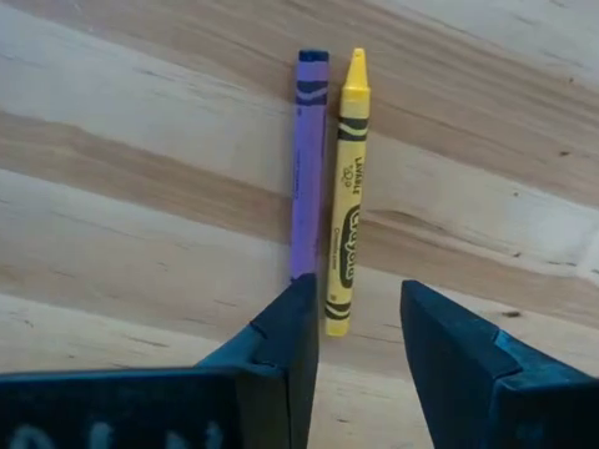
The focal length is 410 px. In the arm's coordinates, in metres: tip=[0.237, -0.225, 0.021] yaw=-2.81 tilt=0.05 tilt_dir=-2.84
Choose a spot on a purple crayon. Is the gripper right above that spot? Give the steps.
Purple crayon: pixel (312, 64)
Going straight down, the gripper lands at: (360, 256)
Error right in the image: about -0.015 m
Error up in the image: about 0.058 m
Image right, in the arm's axes = (cos(yaw), sin(yaw)) = (cos(-2.81), sin(-2.81)) = (-0.946, -0.326)
Image up, in the arm's axes = (-sin(yaw), cos(yaw)) = (0.326, -0.946)
Move = error right * image right + error up * image up = -0.015 * (-0.946, -0.326) + 0.058 * (0.326, -0.946) = (0.033, -0.050) m
New position = tip + move = (0.237, -0.225) + (0.033, -0.050) = (0.270, -0.275) m
Distance to move = sqrt(0.033^2 + (-0.050)^2) = 0.060 m
Lined up (within 0.02 m)? 0.060 >= 0.02, so no
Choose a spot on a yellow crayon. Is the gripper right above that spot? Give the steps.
Yellow crayon: pixel (353, 114)
Going straight down, the gripper lands at: (360, 256)
Error right in the image: about -0.004 m
Error up in the image: about 0.045 m
Image right, in the arm's axes = (cos(yaw), sin(yaw)) = (cos(-2.81), sin(-2.81)) = (-0.946, -0.326)
Image up, in the arm's axes = (-sin(yaw), cos(yaw)) = (0.326, -0.946)
Move = error right * image right + error up * image up = -0.004 * (-0.946, -0.326) + 0.045 * (0.326, -0.946) = (0.018, -0.041) m
New position = tip + move = (0.237, -0.225) + (0.018, -0.041) = (0.255, -0.266) m
Distance to move = sqrt(0.018^2 + (-0.041)^2) = 0.045 m
Lined up (within 0.02 m)? 0.045 >= 0.02, so no
